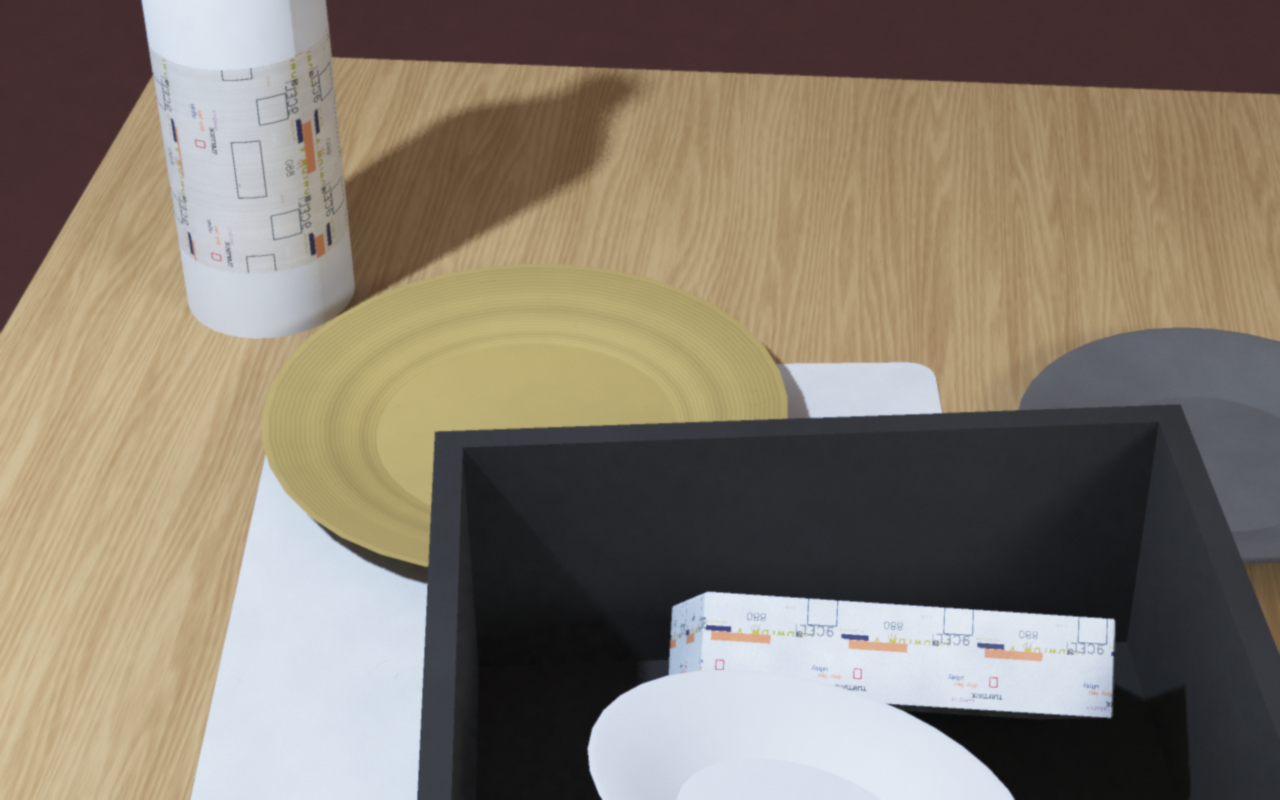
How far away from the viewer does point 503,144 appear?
135.6 centimetres

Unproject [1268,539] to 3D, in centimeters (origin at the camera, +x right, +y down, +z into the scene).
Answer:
(28.1, 6.2, 103.7)

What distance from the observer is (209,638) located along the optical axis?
1.008 metres

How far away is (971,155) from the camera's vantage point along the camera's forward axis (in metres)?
1.338

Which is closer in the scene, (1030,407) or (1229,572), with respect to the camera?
(1229,572)

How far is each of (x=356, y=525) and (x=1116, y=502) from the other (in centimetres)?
33.7

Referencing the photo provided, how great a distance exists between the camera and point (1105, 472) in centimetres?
93.8

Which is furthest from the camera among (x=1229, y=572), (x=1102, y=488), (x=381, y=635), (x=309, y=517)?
(x=309, y=517)

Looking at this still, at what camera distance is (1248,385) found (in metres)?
1.136

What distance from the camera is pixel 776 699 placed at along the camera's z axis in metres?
0.843

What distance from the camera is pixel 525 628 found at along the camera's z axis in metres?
0.973

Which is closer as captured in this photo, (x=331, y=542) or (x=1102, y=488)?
(x=1102, y=488)

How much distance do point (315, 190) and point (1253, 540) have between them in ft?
1.591

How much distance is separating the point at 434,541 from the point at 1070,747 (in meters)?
0.276

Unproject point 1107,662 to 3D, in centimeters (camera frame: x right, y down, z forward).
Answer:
(17.5, 9.8, 86.7)

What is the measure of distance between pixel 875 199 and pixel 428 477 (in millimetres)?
346

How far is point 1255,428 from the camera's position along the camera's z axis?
1.115 meters

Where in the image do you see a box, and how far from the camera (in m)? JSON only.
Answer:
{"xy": [907, 653], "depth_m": 0.859}
